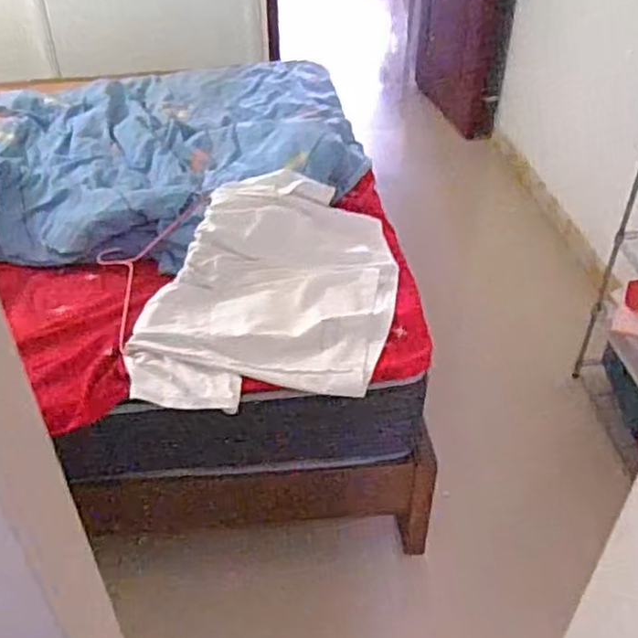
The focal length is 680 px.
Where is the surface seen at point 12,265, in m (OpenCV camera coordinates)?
(-0.644, -0.112, 1.383)

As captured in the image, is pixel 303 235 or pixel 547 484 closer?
pixel 303 235

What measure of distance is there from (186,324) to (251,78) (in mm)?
1314

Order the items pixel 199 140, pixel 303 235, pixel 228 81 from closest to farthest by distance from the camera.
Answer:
pixel 303 235
pixel 199 140
pixel 228 81

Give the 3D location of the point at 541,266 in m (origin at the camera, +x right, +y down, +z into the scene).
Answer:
(0.844, -0.203, 2.688)

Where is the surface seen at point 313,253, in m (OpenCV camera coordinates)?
(-0.015, -0.136, 1.417)

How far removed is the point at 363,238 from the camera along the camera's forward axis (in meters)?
1.487

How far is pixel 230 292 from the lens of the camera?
4.329 feet

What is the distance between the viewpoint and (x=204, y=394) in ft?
3.983

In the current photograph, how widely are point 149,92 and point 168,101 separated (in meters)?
0.104

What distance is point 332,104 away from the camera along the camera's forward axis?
85.17 inches

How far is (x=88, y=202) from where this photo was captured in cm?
150.4

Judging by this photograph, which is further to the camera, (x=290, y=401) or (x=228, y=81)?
(x=228, y=81)

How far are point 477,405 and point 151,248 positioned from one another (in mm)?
1563

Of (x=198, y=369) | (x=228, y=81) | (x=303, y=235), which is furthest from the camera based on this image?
(x=228, y=81)

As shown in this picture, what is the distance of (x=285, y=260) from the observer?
1395 mm

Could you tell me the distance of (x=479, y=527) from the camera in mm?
2473

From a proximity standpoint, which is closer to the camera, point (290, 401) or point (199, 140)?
point (290, 401)

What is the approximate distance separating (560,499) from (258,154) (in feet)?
4.957

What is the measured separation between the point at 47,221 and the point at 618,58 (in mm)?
1805

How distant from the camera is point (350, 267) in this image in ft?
4.603

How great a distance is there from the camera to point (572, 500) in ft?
7.463

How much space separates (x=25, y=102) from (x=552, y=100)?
1863mm
